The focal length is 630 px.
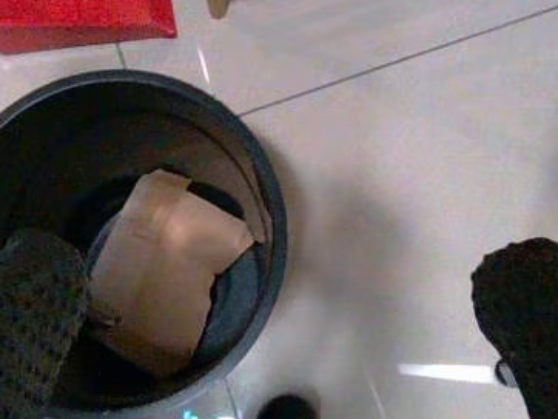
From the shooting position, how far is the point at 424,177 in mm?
676

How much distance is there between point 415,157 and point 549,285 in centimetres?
60.6

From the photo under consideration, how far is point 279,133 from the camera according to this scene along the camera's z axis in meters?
0.688

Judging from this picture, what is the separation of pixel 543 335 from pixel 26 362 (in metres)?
0.069

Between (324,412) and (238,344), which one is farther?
(324,412)

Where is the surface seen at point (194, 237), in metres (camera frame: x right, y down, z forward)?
(-0.087, 0.029, 0.632)

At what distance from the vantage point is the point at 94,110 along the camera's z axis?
50.8 centimetres

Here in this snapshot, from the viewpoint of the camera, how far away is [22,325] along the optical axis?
3.00 inches

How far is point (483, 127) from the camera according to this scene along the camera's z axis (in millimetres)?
686

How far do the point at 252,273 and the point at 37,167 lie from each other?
0.237m

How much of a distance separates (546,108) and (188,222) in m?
0.406

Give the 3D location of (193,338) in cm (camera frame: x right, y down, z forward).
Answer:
(-8.8, 13.0, 62.8)

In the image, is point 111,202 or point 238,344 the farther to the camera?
point 111,202

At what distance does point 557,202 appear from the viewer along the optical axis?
676mm

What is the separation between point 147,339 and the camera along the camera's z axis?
2.047 feet

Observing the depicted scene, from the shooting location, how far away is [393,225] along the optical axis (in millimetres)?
668

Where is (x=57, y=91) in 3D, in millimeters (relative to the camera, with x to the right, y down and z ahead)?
(-168, -89, 460)

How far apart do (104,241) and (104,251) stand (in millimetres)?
16

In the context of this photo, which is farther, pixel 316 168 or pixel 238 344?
pixel 316 168

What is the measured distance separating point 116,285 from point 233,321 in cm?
12.6

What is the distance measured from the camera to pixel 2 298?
0.242ft
